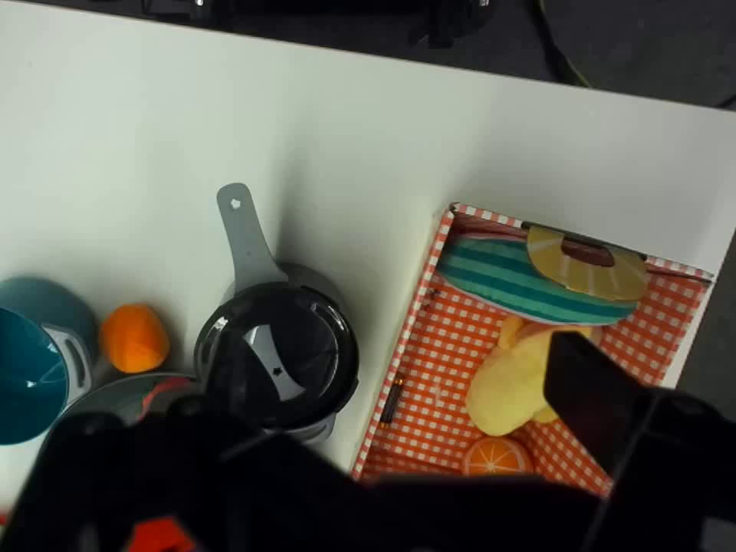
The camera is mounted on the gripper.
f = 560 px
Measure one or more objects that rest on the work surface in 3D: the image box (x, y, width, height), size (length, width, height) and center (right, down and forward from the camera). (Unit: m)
- orange toy fruit: [100, 304, 70, 69]; [0.050, 0.048, 0.044]; [-0.188, 0.048, 0.438] m

